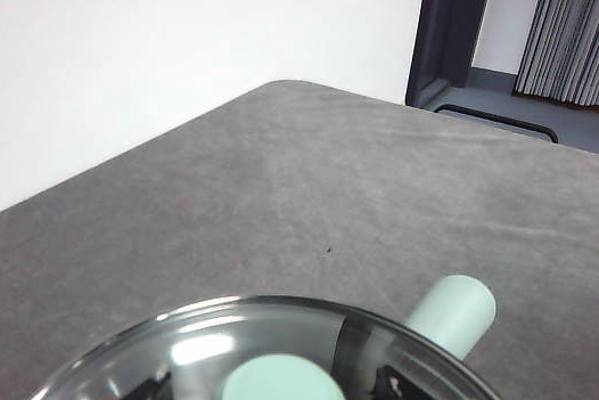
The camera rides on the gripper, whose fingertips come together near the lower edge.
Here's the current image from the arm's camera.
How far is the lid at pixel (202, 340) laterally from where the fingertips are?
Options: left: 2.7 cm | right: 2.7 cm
left: 2.7 cm

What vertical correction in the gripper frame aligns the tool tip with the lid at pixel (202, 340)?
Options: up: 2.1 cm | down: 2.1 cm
down: 2.1 cm

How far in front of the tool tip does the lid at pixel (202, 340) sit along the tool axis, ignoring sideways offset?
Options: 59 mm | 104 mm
59 mm

